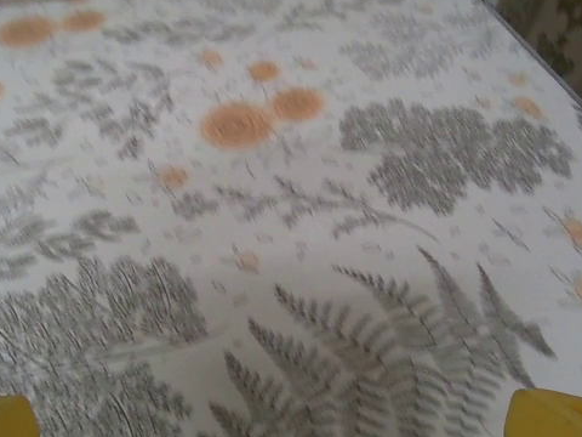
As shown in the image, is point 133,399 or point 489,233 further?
point 489,233

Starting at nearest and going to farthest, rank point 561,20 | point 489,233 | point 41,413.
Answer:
point 41,413 < point 489,233 < point 561,20

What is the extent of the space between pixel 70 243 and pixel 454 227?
0.615ft

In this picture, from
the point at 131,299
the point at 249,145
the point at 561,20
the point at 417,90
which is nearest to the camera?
the point at 131,299

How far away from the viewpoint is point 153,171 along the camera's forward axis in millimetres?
252

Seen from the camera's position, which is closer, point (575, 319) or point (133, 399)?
point (133, 399)

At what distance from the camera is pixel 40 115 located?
276 mm

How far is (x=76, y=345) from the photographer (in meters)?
0.190

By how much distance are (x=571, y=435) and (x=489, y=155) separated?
21.8 centimetres

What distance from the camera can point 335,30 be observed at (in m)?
0.345

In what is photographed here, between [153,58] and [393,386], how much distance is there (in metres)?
0.253

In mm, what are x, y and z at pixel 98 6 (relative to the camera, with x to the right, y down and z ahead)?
(-145, -160, 354)

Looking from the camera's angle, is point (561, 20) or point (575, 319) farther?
point (561, 20)

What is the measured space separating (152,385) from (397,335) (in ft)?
0.337

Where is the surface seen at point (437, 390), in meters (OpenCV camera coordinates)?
(0.058, 0.068, 0.188)

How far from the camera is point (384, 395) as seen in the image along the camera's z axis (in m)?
0.185

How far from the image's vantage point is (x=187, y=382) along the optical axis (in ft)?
0.602

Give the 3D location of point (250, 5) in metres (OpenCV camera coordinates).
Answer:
(-0.031, -0.162, 0.364)

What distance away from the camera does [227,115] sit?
0.283 m

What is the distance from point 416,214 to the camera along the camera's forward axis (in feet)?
0.798

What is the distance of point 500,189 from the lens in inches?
10.12

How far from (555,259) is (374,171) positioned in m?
0.098

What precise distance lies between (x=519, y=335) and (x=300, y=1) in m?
0.286
